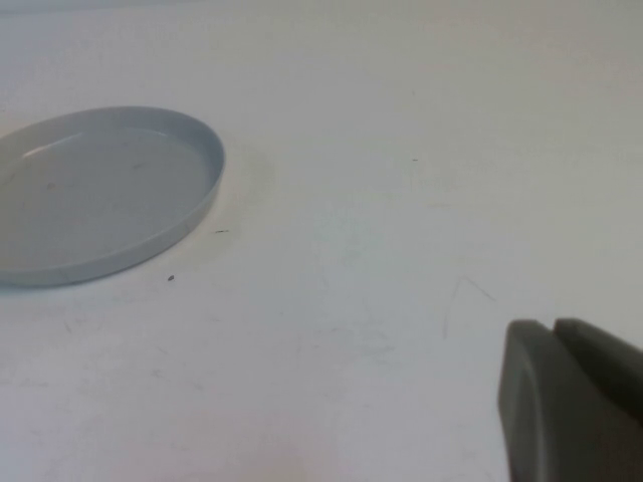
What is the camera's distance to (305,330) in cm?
29.9

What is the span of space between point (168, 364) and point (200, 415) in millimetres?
35

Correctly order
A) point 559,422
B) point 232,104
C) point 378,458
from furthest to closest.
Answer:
point 232,104
point 378,458
point 559,422

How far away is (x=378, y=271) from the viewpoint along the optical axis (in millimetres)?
330

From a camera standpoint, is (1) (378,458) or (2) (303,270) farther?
(2) (303,270)

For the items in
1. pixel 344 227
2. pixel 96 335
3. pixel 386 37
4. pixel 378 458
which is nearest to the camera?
pixel 378 458

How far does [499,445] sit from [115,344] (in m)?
0.182

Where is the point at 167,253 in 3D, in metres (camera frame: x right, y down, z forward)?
(-0.084, 0.003, 0.348)

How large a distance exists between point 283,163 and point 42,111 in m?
0.213

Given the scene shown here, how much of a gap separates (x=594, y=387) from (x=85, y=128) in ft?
1.423

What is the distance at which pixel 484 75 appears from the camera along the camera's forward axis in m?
0.510

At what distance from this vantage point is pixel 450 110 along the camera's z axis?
46.6cm

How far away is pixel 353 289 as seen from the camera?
0.319m

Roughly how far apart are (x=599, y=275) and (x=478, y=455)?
13.3cm

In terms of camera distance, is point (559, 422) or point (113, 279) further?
point (113, 279)

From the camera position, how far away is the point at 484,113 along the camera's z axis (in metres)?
0.460

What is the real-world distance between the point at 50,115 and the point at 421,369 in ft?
1.198

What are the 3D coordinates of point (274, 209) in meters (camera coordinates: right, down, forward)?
(-0.024, -0.024, 0.377)

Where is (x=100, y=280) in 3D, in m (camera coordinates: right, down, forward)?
(-0.116, 0.018, 0.332)

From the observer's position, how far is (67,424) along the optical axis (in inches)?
10.36

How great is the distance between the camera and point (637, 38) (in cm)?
55.9

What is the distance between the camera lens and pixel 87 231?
1.193ft

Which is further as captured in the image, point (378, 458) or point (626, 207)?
point (626, 207)
